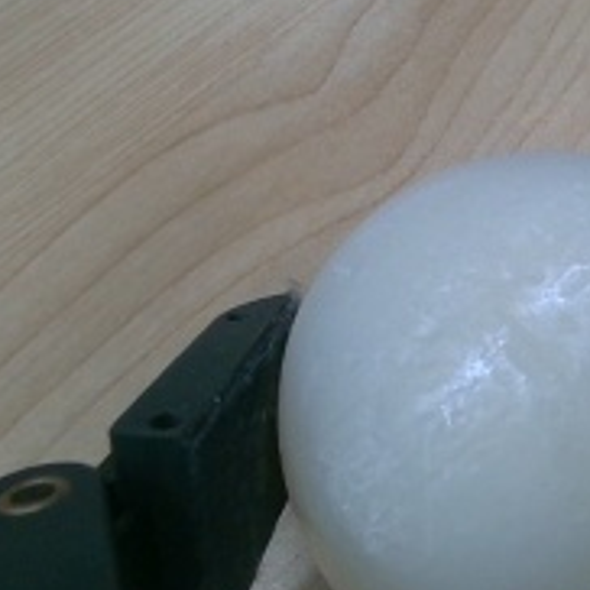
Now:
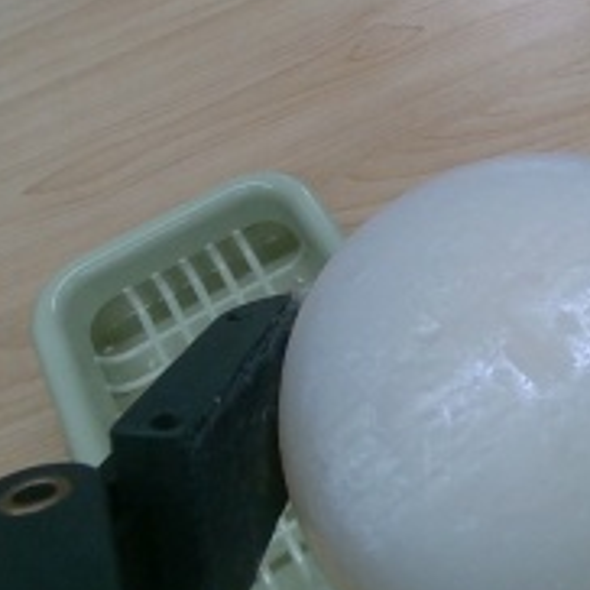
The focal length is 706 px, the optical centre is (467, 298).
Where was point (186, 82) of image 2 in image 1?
out of view
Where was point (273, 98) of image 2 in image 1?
out of view
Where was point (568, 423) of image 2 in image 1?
moved
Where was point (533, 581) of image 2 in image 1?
moved
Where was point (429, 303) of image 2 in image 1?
moved
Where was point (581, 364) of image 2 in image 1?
moved
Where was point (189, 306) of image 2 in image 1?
out of view
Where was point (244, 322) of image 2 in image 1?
on the gripper
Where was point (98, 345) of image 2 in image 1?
out of view
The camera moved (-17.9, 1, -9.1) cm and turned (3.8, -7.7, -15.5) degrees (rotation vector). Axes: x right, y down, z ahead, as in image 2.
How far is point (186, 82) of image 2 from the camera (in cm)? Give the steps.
In image 1: out of view, so can't triangulate
Estimated depth ≈ 26.8 cm
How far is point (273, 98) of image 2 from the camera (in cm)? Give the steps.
In image 1: out of view, so can't triangulate
Estimated depth ≈ 26.3 cm
